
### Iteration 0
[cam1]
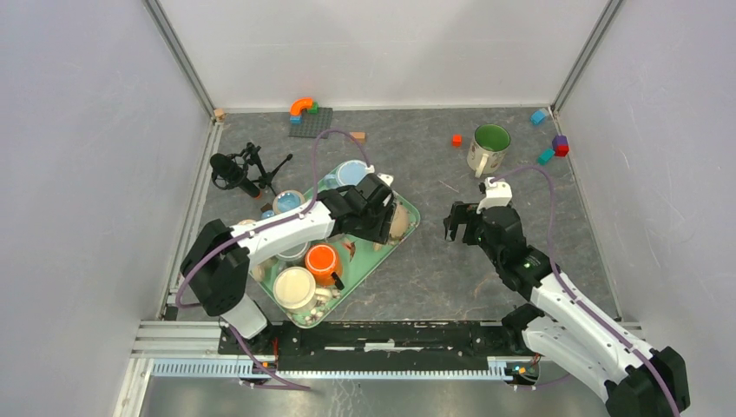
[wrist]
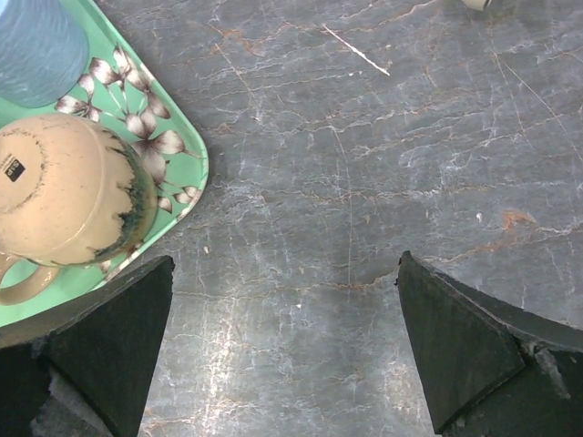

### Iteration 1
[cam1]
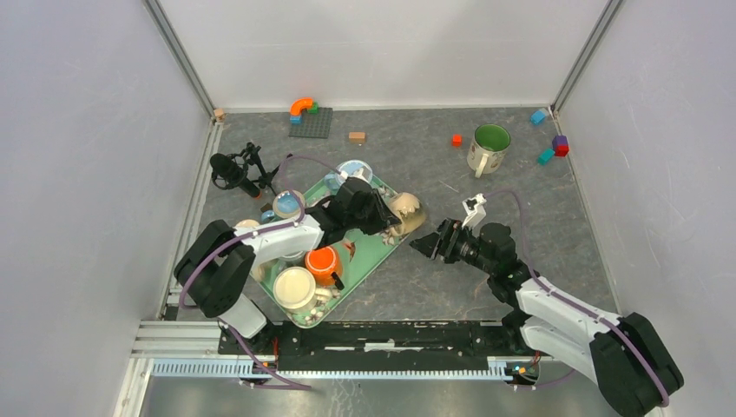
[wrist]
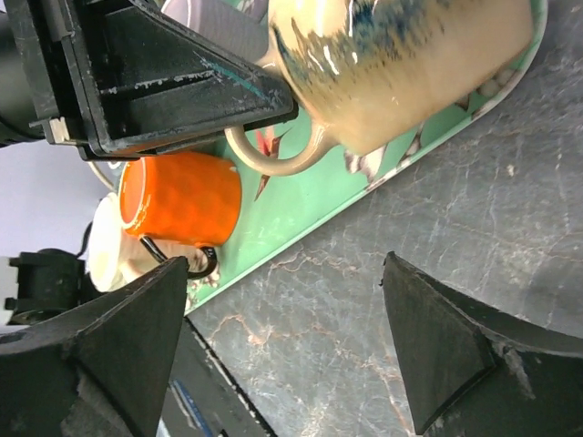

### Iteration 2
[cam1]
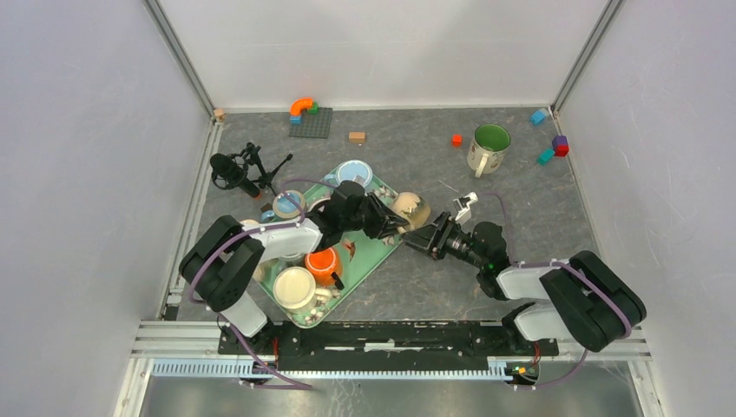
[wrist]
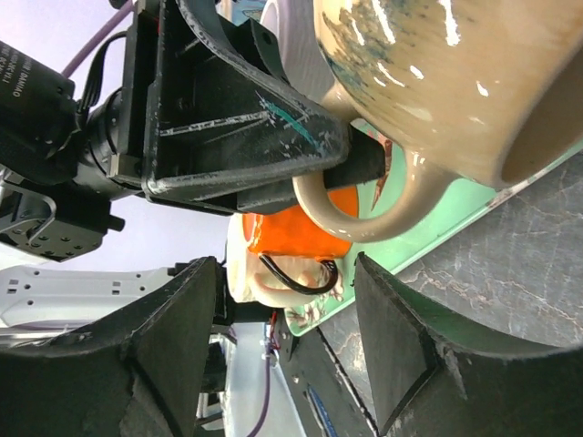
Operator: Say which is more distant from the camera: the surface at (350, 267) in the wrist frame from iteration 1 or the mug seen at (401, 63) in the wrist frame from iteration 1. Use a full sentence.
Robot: The surface at (350, 267) in the wrist frame from iteration 1 lies farther out.
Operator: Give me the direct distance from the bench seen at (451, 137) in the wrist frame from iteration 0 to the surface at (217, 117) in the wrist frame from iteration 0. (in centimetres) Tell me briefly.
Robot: Roughly 17.5 cm.
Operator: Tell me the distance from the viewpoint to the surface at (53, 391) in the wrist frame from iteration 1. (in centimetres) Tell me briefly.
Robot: 6.5 cm or so.
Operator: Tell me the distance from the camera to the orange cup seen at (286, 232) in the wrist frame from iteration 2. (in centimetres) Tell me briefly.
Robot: Maybe 32.2 cm.
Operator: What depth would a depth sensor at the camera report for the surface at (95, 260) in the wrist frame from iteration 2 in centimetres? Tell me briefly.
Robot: About 77.4 cm.
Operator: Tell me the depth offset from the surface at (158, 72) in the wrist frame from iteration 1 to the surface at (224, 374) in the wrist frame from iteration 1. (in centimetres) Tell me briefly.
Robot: 18.3 cm more distance.
